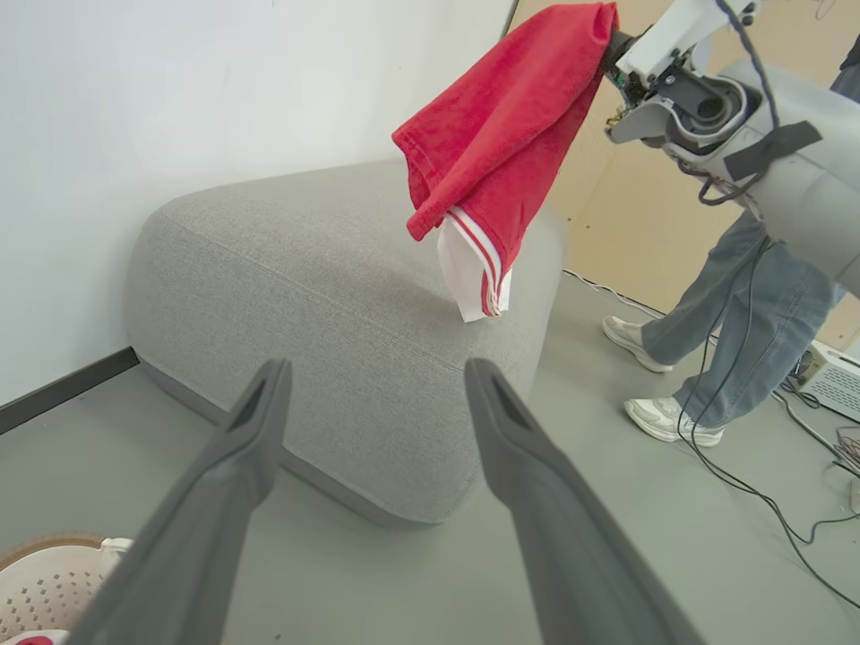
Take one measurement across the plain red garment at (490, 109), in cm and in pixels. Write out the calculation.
Physical size ≈ 12.5 cm
Edges: (447, 88), (568, 148)
Size in the image = √((568 - 447)² + (148 - 88)²) = 135 px
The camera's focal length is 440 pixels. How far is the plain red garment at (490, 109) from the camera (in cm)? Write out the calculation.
Distance from the camera = focal length × physical size / size in the image = 440 × 12.5 / 135 = 40.7 cm
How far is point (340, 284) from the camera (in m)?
0.51
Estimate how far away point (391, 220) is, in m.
0.66
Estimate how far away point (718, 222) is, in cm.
154.2
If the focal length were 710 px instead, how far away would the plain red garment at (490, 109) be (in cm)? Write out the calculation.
Distance from the camera = focal length × physical size / size in the image = 710 × 12.5 / 135 = 65.7 cm
